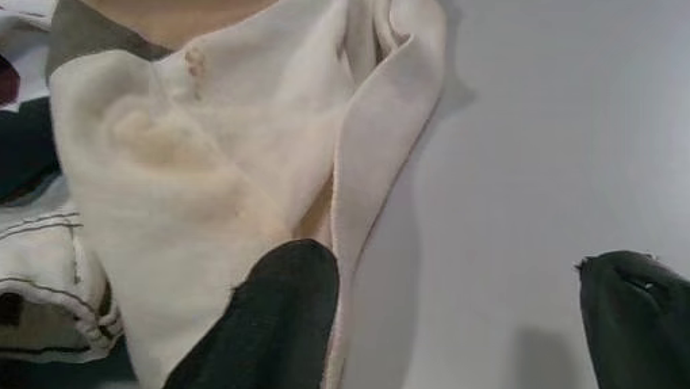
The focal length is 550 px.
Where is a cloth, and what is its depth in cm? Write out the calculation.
Location: (253, 122)
Opposite edges: (55, 121), (398, 170)
Size in pixels = sqrt((398 - 55)^2 + (170 - 121)^2) = 346 px
Real size: about 10.4 cm
Depth = focal length * real size / size in pixels = 550 * 10.4 / 346 = 16.5 cm
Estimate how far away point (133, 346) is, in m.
0.142
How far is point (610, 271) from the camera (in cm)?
9.0
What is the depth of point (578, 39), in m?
0.220
